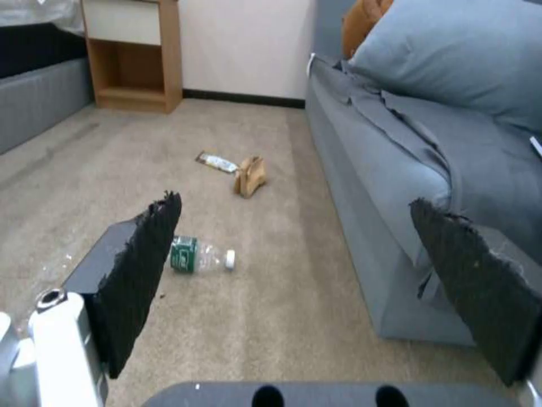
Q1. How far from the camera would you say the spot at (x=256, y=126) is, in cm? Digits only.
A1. 153.8

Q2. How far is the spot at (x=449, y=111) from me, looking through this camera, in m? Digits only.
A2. 0.672

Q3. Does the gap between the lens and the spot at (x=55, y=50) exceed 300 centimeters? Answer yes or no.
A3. No

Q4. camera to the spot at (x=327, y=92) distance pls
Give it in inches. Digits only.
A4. 40.3

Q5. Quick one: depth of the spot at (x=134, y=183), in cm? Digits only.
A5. 96.2

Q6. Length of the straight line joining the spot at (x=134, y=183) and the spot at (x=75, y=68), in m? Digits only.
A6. 0.827

